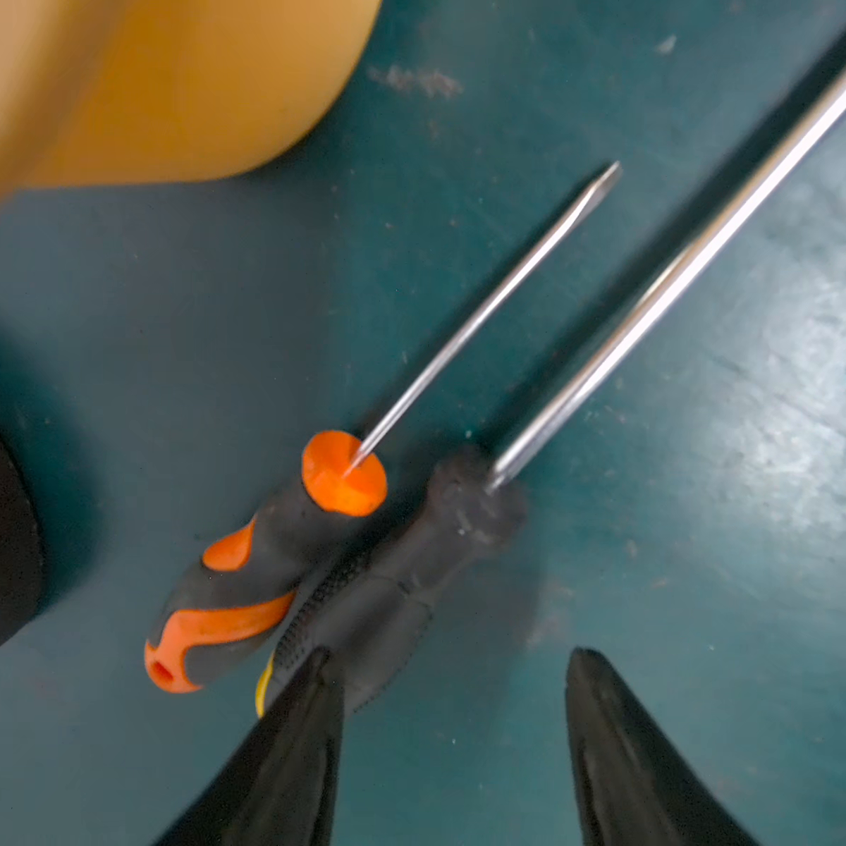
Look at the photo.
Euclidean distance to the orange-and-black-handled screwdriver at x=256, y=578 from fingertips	5 centimeters
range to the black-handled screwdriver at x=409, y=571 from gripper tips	2 centimeters
